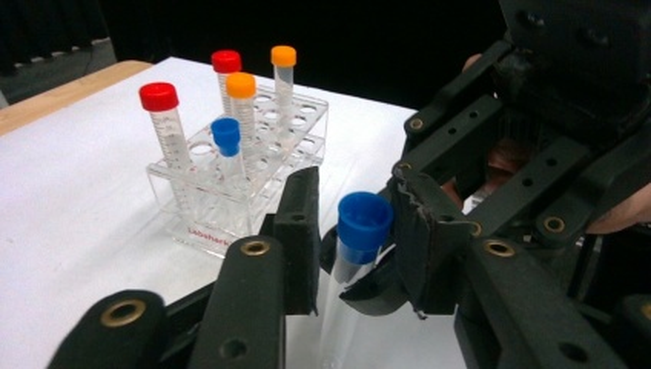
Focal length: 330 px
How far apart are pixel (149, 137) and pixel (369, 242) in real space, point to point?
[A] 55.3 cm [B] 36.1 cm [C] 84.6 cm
[B] 36.1 cm
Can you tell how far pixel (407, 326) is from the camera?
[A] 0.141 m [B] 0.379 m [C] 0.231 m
[C] 0.231 m
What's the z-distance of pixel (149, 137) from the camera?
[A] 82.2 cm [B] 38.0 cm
[B] 38.0 cm
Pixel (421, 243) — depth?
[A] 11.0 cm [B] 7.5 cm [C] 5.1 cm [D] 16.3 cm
[B] 7.5 cm
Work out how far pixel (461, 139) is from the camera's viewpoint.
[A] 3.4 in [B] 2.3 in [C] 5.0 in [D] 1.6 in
[C] 5.0 in
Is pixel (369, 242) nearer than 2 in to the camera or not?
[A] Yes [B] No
[B] No
